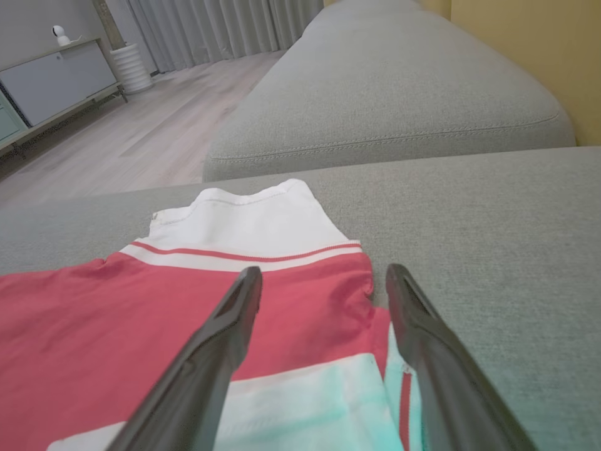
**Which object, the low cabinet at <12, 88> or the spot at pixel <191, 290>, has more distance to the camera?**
low cabinet at <12, 88>

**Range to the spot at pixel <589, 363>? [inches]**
4.3

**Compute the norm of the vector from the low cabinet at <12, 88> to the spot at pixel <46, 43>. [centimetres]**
79.3

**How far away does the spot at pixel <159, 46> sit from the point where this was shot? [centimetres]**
342.2

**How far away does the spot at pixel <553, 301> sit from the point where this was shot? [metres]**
0.134

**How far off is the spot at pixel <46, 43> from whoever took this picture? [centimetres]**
237.1

